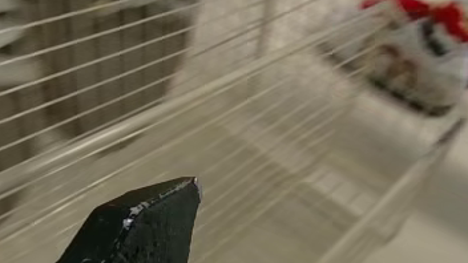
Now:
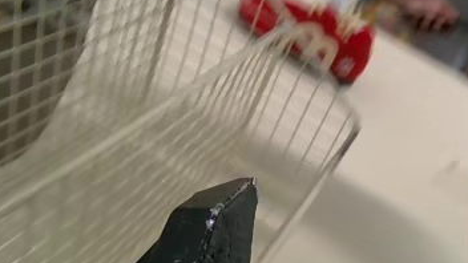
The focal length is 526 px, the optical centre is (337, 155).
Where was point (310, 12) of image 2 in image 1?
[430, 7]
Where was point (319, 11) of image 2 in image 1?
[441, 7]
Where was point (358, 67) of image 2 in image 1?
out of view
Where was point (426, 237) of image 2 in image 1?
out of view
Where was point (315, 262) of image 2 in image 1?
out of view
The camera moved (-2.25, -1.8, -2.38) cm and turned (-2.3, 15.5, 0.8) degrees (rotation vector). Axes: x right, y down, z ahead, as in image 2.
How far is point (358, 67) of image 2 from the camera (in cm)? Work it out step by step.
Match in image 1: out of view, so can't triangulate
Estimated depth ~ 57.8 cm
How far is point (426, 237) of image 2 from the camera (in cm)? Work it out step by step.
Match in image 1: out of view, so can't triangulate
Estimated depth ~ 45.5 cm
